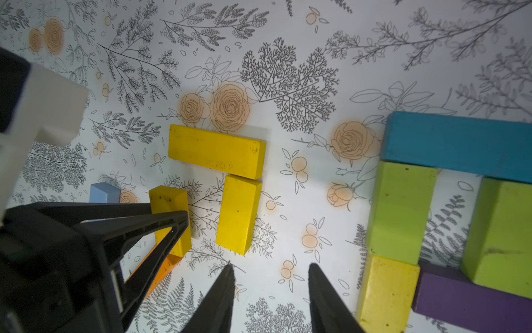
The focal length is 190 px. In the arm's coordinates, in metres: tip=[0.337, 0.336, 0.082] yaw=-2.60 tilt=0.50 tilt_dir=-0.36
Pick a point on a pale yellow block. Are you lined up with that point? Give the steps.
Pale yellow block: pixel (241, 189)
Spot straight below the gripper: (294, 225)
Error right in the picture ≈ -0.043 m
Error up in the picture ≈ 0.029 m
Picture right, in the arm's axes = (cos(yaw), sin(yaw)) = (cos(-2.60), sin(-2.60)) = (-0.857, -0.516)
Picture up, in the arm's axes = (-sin(yaw), cos(yaw)) = (0.516, -0.857)
Move = error right × picture right + error up × picture up = -0.043 × (-0.857, -0.516) + 0.029 × (0.516, -0.857) = (0.052, -0.003) m
New position = tip + move = (0.337, 0.336) + (0.052, -0.003) = (0.389, 0.333) m
Length of the move = √(0.052² + (-0.003)²) = 0.052 m
Lined up (within 0.02 m)? 0.052 ≥ 0.02, so no
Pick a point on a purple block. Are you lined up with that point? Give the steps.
Purple block: pixel (481, 309)
Spot straight below the gripper: (294, 225)
Error right in the picture ≈ 0.117 m
Error up in the picture ≈ -0.029 m
Picture right, in the arm's axes = (cos(yaw), sin(yaw)) = (cos(-2.60), sin(-2.60)) = (-0.857, -0.516)
Picture up, in the arm's axes = (-sin(yaw), cos(yaw)) = (0.516, -0.857)
Move = error right × picture right + error up × picture up = 0.117 × (-0.857, -0.516) + (-0.029) × (0.516, -0.857) = (-0.115, -0.036) m
New position = tip + move = (0.337, 0.336) + (-0.115, -0.036) = (0.222, 0.300) m
Length of the move = √((-0.115)² + (-0.036)²) = 0.121 m
Lined up (within 0.02 m)? 0.121 ≥ 0.02, so no
